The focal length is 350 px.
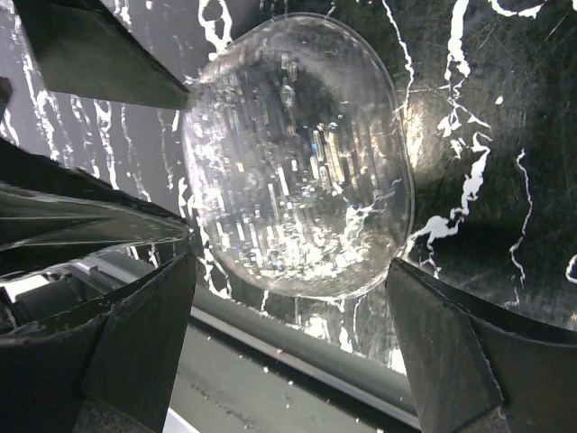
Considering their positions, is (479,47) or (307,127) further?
(307,127)

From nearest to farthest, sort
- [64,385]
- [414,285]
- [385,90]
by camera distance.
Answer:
[64,385] → [414,285] → [385,90]

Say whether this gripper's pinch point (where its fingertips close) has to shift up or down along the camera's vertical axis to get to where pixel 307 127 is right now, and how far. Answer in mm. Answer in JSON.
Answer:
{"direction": "up", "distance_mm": 62}

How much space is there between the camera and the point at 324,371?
0.759 feet

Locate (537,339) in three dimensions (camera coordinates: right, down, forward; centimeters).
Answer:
(4.7, 2.3, 6.6)

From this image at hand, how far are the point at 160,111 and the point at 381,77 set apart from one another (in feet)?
0.546

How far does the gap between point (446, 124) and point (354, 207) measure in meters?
0.052

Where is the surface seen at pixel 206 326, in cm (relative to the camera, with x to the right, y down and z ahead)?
(-7.1, 8.8, 29.4)

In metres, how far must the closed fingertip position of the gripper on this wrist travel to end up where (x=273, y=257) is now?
0.046

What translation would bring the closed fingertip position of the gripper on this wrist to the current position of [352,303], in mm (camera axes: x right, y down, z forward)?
(33, 24, 34)

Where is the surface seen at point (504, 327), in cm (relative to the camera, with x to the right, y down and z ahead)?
(4.6, 2.3, 7.6)

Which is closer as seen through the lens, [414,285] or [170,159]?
[414,285]

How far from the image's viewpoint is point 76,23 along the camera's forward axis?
0.533ft

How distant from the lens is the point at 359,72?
5.76 inches

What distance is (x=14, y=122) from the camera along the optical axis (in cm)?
45.9

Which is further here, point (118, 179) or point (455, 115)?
point (118, 179)

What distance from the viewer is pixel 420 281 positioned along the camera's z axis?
11.1 centimetres

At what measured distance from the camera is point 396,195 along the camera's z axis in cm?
15.2

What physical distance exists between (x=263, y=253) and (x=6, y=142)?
123 millimetres

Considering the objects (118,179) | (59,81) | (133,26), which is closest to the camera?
(59,81)

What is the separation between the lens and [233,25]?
18.5 centimetres

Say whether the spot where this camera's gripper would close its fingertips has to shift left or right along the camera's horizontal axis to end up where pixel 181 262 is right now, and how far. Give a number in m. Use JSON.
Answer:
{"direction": "left", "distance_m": 0.041}

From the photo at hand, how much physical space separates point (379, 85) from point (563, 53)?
6.0cm

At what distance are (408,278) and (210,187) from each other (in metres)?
0.134

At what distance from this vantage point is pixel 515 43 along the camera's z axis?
0.371 feet

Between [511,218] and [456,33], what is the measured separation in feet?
0.225

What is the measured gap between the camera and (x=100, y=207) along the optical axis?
0.431 feet
